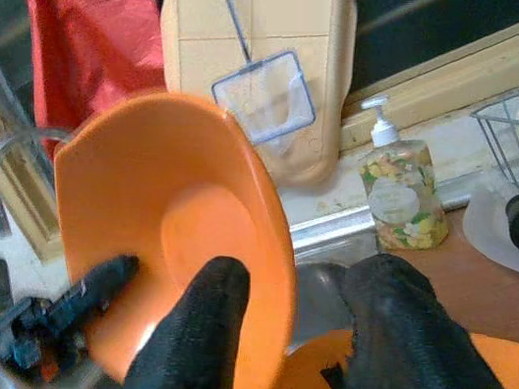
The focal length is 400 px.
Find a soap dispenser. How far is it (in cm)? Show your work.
Position in the image: (396, 171)
Endpoints: (378, 96), (415, 249)
Span in pixels = √((415 − 378)² + (249 − 96)²) = 157 px
Real span ≈ 17.9 cm
Distance = focal length × real span ÷ span in pixels = 400 × 17.9 ÷ 157 = 45.6 cm
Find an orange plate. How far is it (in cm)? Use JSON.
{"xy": [164, 184], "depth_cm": 28.9}
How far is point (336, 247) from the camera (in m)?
0.559
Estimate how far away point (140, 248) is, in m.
0.312
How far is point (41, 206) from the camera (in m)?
0.799
